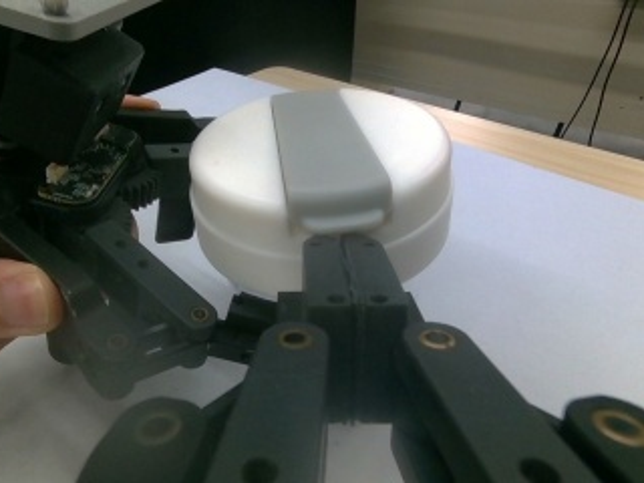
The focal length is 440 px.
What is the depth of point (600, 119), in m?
1.233
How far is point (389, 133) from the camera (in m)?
0.114
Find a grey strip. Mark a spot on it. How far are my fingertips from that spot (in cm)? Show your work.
Where the fingertips would meet: pixel (333, 266), depth ≈ 11.2 cm
Grey strip: pixel (327, 151), depth ≈ 10.1 cm
Forward = object depth − fingertip depth = 10.1 − 11.2 = -1.1 cm
Right of the fingertips ≈ -0.2 cm
Down from the fingertips ≈ -2.7 cm
Distance = √(forward² + right² + down²) = √((-1.1)² + (-0.2)² + (-2.7)²) = 2.9 cm
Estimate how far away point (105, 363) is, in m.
0.105
